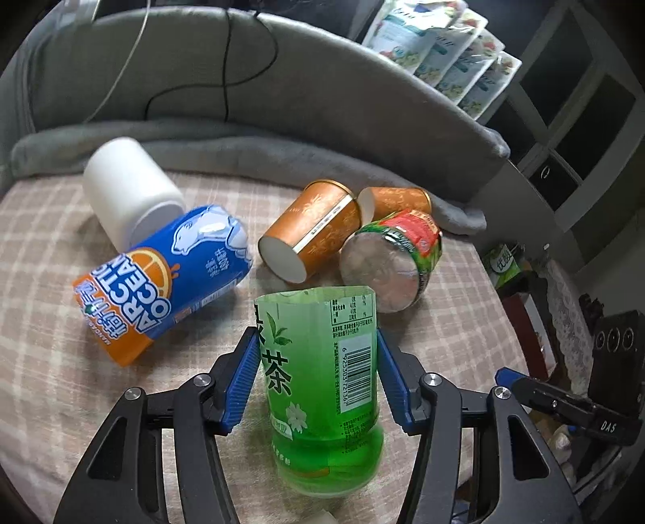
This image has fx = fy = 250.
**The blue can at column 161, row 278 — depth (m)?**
0.121 m

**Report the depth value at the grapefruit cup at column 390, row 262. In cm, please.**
19.4 cm

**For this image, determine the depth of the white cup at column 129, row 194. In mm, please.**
130 mm

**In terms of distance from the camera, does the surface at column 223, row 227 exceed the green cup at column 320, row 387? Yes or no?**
Yes

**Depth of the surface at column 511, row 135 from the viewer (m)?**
1.076 m

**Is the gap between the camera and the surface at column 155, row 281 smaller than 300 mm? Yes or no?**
Yes

